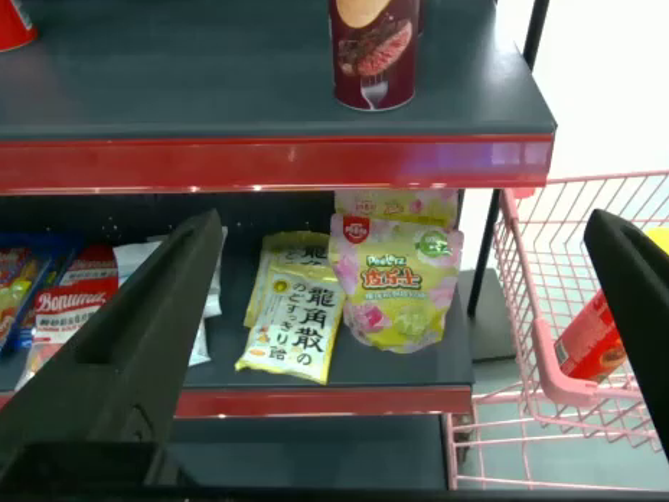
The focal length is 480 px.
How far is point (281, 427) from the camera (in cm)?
101.3
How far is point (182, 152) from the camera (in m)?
0.36
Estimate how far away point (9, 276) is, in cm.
76.5
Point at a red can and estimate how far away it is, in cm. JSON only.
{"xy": [374, 9], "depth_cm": 31.1}
